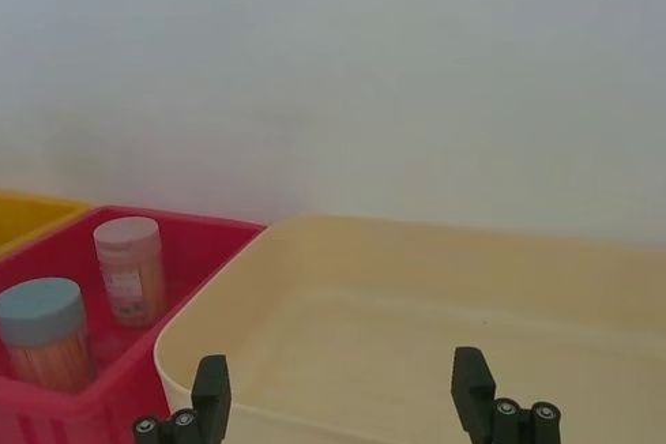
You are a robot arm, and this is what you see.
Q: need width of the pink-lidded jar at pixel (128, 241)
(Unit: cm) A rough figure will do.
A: About 5 cm
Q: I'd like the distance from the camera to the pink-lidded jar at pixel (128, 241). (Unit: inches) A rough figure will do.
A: About 16 in
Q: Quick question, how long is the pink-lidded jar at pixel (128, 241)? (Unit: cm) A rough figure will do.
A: About 9 cm
